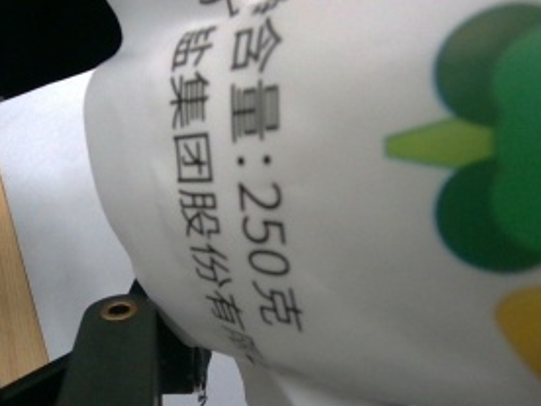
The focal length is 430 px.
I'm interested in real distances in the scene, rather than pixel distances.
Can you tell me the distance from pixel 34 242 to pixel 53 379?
0.174 metres

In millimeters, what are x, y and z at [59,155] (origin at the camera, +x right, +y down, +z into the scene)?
(-143, -32, 280)

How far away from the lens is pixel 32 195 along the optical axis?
0.837 feet

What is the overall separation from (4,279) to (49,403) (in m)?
0.189

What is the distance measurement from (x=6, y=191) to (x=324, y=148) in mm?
278

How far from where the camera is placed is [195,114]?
0.063 m

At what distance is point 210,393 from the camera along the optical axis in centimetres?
15.2

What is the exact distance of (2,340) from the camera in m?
0.197

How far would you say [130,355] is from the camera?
0.068 meters

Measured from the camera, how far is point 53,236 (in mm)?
223

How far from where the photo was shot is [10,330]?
0.655 feet

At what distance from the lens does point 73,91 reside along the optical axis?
0.342 m

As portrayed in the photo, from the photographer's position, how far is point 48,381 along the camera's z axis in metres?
0.073

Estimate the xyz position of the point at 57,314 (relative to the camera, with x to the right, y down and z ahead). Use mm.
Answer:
(-96, 51, 183)

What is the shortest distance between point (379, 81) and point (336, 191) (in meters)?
0.014

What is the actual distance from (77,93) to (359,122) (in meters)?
0.343

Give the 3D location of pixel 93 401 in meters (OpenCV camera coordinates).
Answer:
(-0.026, 0.029, 0.059)
